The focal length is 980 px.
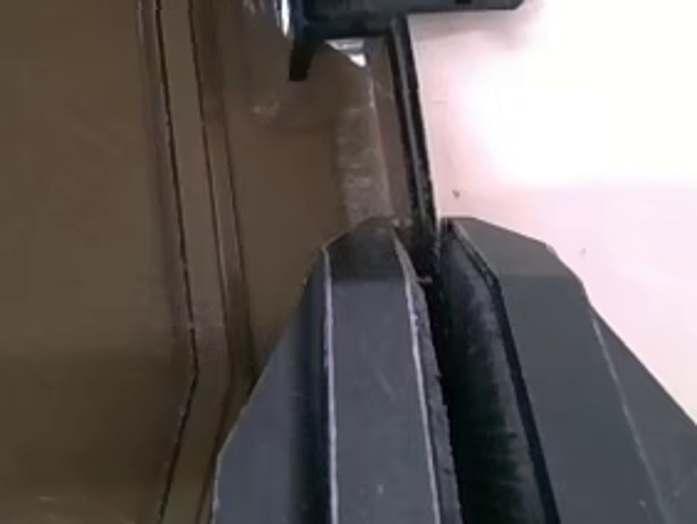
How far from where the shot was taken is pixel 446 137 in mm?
111

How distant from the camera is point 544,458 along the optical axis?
0.065 metres

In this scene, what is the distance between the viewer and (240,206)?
4.08 inches

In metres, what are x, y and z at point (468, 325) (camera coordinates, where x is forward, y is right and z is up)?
(0.077, 0.009, -0.005)

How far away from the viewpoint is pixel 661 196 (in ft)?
0.381

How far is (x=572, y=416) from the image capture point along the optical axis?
6.8cm

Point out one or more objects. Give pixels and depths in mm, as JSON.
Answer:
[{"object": "smoky lid", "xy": [18, 109], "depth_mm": 102}]

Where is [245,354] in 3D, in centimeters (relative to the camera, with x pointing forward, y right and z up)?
(9.8, -1.0, -0.9)

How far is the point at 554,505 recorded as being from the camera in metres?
0.063

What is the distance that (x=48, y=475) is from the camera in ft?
0.306

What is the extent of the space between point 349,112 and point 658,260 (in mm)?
39

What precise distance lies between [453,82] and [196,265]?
3.7 cm

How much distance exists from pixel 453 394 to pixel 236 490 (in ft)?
0.067

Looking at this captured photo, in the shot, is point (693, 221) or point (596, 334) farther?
point (693, 221)

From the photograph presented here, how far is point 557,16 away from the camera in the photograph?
4.73 inches

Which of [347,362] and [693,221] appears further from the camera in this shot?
[693,221]

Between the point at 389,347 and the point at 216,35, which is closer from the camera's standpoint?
the point at 389,347
